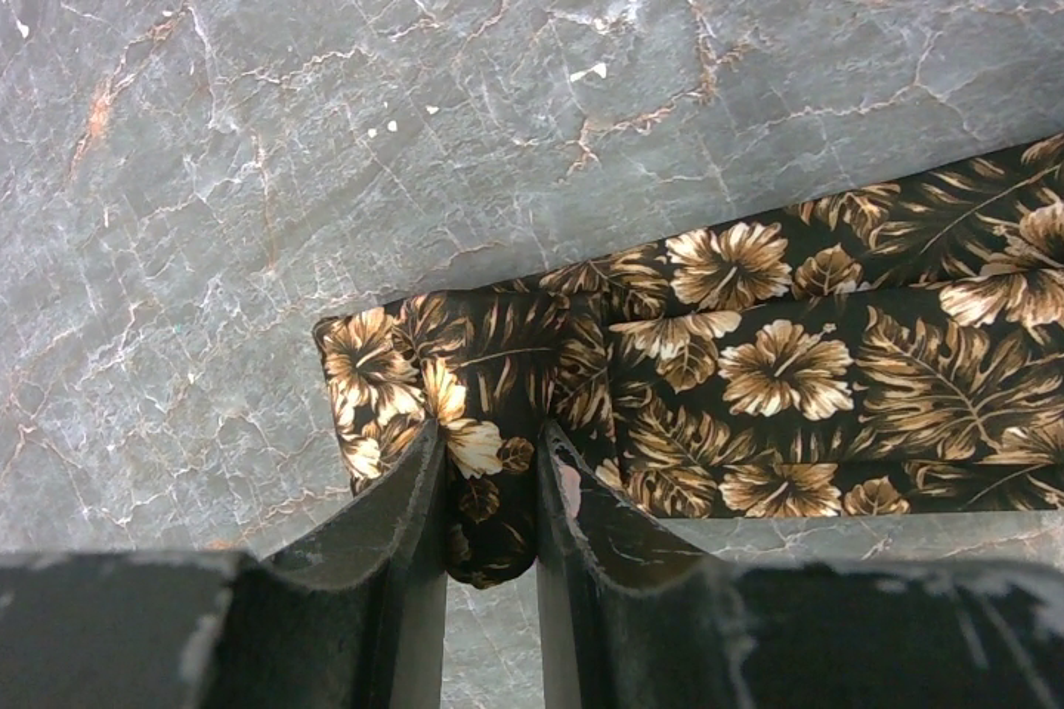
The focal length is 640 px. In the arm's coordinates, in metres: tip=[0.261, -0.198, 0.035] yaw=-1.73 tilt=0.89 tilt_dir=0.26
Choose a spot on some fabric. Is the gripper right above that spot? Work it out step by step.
Fabric: at (837, 355)
Going straight down, the gripper lands at: (534, 418)
Offset right in the image ≈ 0.071 m
Offset up in the image ≈ 0.020 m
Image right, in the arm's axes = (cos(yaw), sin(yaw)) = (cos(-1.73), sin(-1.73)) = (-0.159, -0.987)
Image up, in the arm's axes = (-sin(yaw), cos(yaw)) = (0.987, -0.159)
Move = offset right * image right + offset up * image up = 0.071 * (-0.159, -0.987) + 0.020 * (0.987, -0.159) = (0.008, -0.073) m
Goal = tip + move = (0.261, -0.198) + (0.008, -0.073) = (0.269, -0.271) m
Length of the move = sqrt(0.008^2 + (-0.073)^2) = 0.073 m
Lined up (within 0.02 m)? 0.073 >= 0.02, so no
